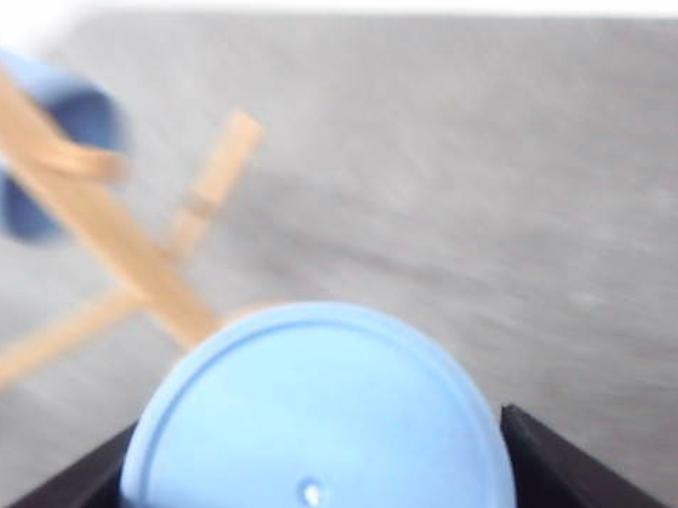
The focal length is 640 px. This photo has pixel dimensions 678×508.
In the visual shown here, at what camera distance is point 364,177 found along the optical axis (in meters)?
0.528

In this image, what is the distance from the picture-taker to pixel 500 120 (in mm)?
514

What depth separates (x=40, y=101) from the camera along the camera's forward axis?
0.282 m

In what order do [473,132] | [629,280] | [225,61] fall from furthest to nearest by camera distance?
[225,61] > [473,132] > [629,280]

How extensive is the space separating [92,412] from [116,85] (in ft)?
1.497

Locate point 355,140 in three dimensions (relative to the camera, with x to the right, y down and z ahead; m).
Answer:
(0.015, -0.099, 0.562)

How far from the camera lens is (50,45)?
92.3 centimetres

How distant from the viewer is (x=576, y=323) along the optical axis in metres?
0.378

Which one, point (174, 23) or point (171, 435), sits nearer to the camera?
point (171, 435)

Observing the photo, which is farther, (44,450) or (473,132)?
(473,132)

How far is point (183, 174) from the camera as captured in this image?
24.43 inches

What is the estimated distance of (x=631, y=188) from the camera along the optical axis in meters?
0.427

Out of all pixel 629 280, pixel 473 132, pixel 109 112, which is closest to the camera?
pixel 109 112

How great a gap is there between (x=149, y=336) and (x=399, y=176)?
23.5 cm

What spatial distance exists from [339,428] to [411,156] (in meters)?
0.449

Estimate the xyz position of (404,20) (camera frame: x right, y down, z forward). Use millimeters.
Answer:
(65, -234, 654)

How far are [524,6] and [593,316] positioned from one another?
0.341m

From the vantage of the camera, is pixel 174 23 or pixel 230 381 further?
pixel 174 23

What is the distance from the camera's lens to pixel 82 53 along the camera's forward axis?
0.872 meters

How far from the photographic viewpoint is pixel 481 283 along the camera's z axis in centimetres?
42.0

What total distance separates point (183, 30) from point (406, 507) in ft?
2.669

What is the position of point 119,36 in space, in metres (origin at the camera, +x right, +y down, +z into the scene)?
(-0.291, -0.289, 0.862)

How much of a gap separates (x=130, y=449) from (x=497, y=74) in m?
0.520
